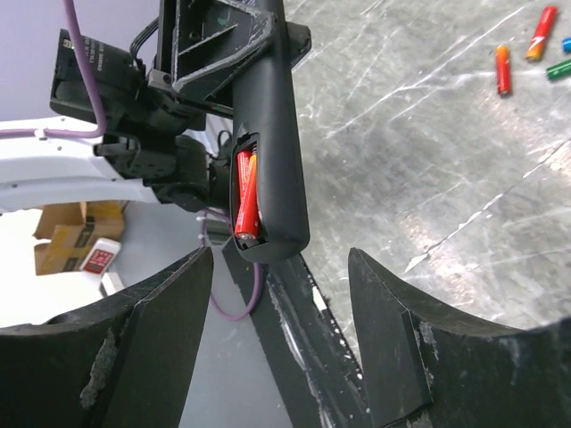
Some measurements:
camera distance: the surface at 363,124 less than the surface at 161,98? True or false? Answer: false
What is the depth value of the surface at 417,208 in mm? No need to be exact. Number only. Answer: 352
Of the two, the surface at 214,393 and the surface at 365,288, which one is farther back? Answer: surface at 214,393
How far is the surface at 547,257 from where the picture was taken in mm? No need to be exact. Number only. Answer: 271
